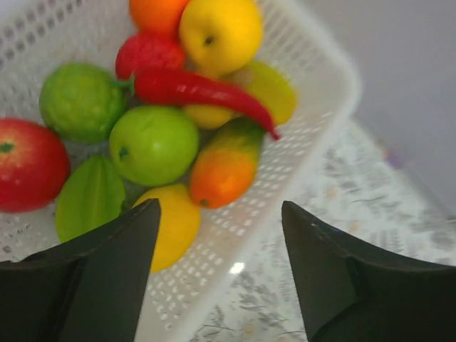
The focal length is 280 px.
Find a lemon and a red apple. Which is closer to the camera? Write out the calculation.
Lemon: pixel (181, 216), depth ~ 25.4 cm
Red apple: pixel (33, 157), depth ~ 21.6 cm
Comparison: 21.6 < 25.4
Answer: red apple
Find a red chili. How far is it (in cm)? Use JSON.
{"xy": [157, 85], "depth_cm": 23.4}
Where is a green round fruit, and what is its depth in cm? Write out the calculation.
Position in the image: (81, 103)
Edge pixels: (60, 134), (102, 69)
Span in the image = sqrt((102 - 60)**2 + (134 - 69)**2) = 77 px
Physical span ~ 6.8 cm
Distance = focal length * physical span / span in the image = 280 * 6.8 / 77 = 24.7 cm
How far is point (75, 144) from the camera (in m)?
0.284
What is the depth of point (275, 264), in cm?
34.4
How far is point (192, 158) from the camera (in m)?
0.262
